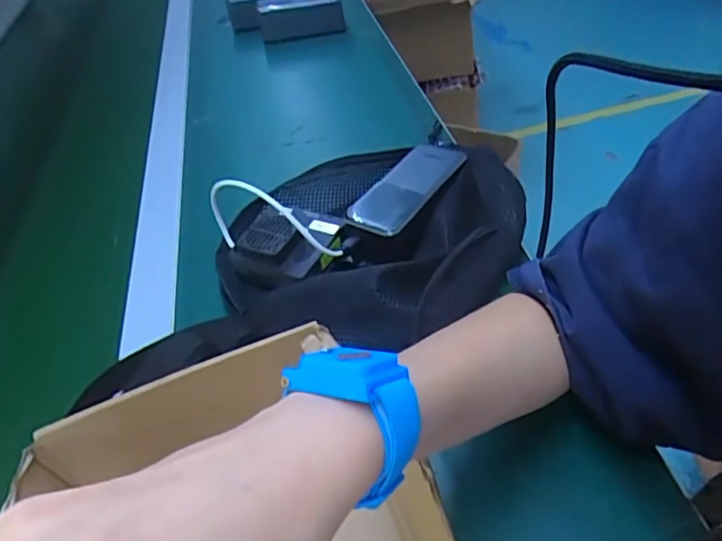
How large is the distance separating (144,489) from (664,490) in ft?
0.925

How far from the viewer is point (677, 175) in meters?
0.244

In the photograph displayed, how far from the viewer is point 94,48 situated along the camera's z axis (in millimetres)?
1281

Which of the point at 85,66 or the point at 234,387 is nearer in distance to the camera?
the point at 234,387

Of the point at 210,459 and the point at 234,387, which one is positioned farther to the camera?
the point at 234,387

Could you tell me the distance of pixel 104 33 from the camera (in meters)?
1.232

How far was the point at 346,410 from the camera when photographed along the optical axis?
0.632ft

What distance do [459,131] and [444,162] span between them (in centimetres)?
63.2

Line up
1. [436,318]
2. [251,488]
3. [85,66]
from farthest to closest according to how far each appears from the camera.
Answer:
[85,66]
[436,318]
[251,488]

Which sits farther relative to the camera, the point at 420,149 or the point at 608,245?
the point at 420,149

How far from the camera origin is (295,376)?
20.7 centimetres

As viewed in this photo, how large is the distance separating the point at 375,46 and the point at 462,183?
0.376 metres

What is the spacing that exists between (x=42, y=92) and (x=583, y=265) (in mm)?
1461

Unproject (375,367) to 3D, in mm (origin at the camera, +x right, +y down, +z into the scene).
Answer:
(5, 34, 196)

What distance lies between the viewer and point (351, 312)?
0.412 meters

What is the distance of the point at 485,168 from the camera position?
552 mm

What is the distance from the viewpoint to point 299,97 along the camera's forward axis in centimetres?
72.0

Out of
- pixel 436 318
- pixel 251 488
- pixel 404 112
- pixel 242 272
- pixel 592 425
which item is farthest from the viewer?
pixel 404 112

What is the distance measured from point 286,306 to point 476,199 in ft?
0.623

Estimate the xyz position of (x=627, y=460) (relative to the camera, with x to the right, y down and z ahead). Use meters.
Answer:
(0.158, 0.112, 0.322)

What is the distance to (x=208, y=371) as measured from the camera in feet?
1.127

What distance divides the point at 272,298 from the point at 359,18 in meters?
0.540

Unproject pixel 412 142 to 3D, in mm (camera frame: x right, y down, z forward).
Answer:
(64, -155, 677)
